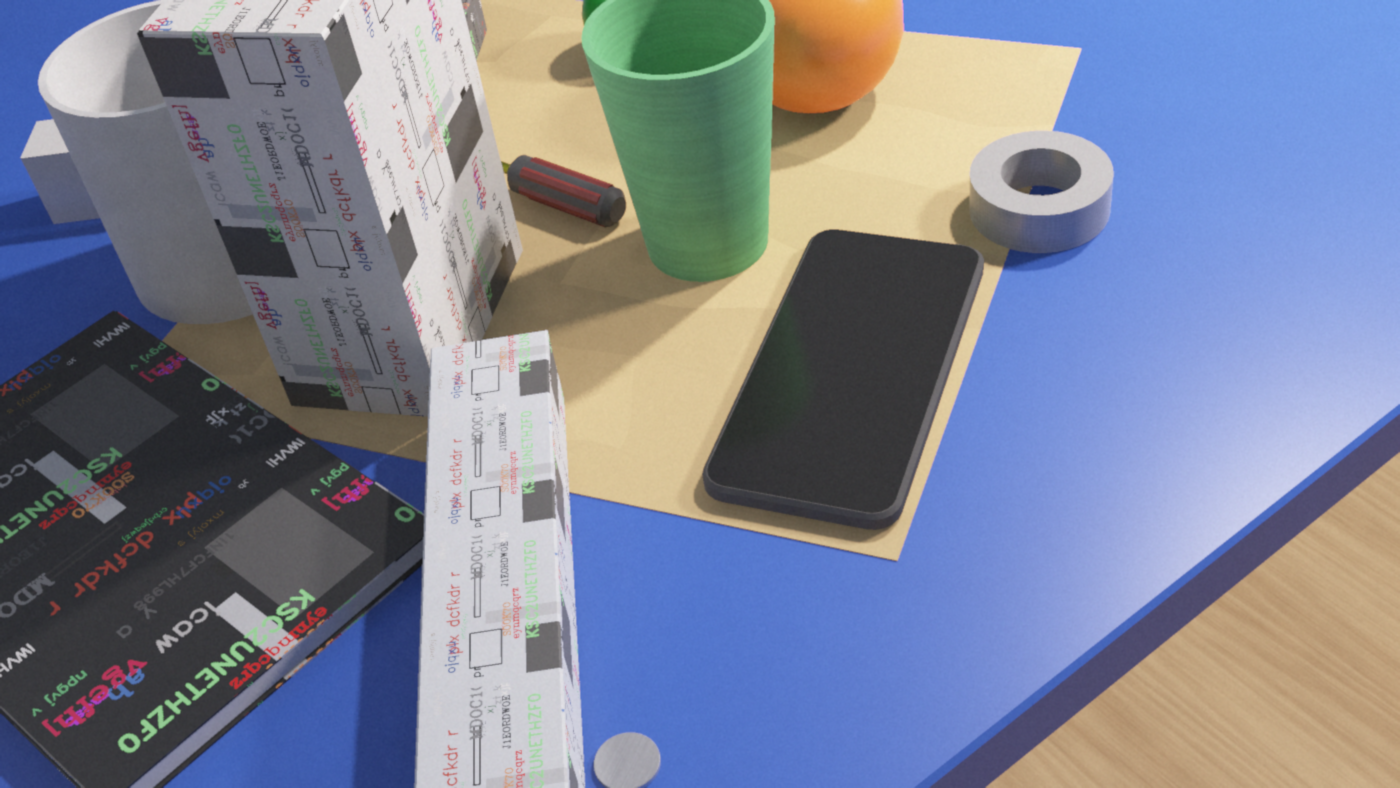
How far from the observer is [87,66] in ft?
2.087

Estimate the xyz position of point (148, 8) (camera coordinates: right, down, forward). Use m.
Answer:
(-0.225, -0.157, 0.640)

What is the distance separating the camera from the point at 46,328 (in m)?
0.664

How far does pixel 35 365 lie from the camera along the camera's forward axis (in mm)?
628

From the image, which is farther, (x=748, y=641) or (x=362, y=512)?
(x=362, y=512)

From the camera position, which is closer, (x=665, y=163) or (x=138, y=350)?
(x=665, y=163)

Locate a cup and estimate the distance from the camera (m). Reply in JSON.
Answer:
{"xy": [690, 125], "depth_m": 0.572}

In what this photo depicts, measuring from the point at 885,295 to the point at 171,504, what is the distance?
0.904 ft

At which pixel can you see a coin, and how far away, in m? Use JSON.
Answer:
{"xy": [627, 761], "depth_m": 0.475}

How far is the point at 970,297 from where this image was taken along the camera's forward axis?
1.966ft

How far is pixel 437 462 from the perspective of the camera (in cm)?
52.7

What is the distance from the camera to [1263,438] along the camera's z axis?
1.776ft

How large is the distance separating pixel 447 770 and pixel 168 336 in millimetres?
289

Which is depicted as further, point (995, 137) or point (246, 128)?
point (995, 137)

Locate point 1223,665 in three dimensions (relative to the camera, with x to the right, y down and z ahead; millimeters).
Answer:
(497, 258, 1489)

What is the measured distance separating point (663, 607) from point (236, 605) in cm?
14.3

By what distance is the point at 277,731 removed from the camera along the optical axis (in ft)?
1.641

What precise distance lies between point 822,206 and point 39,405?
12.76 inches

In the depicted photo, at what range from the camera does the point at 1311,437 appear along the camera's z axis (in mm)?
539
